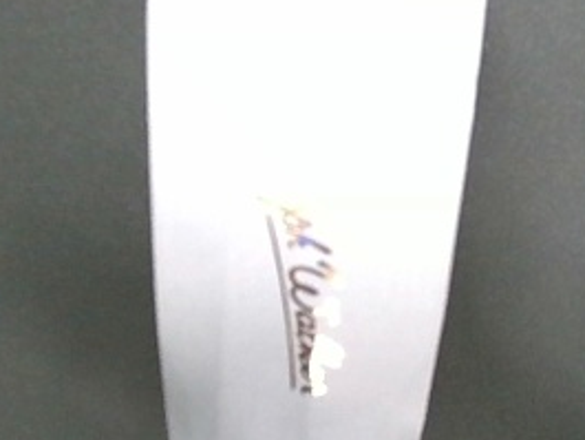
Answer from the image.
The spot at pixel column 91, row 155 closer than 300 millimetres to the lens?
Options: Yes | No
Yes
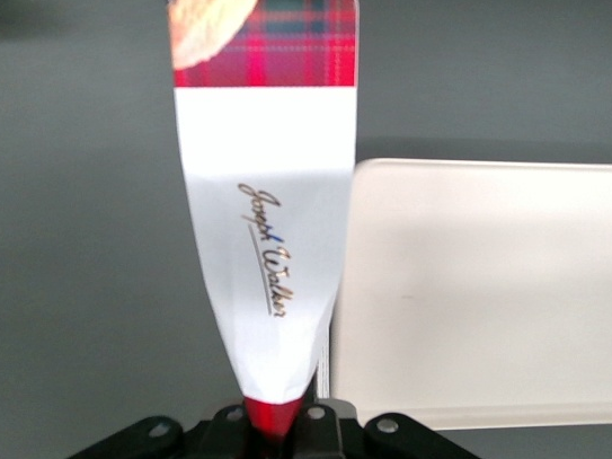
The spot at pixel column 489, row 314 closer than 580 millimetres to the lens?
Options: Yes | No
Yes
